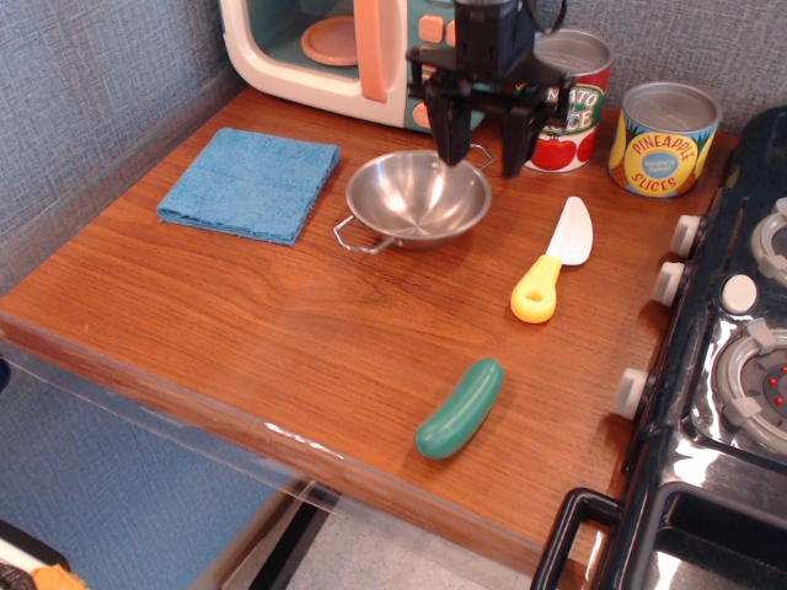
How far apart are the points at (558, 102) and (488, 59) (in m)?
0.04
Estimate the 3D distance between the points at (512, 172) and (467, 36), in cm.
8.4
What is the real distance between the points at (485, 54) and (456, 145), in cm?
7.2
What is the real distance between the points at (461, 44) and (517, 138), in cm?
6.0
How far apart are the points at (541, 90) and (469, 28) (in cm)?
5.4
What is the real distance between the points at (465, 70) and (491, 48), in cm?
2.2
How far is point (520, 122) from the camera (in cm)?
41.8
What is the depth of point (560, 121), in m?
0.41
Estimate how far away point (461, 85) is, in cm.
44.6
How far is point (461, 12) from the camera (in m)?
0.40
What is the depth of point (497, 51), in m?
0.40
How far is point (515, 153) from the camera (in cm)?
43.3
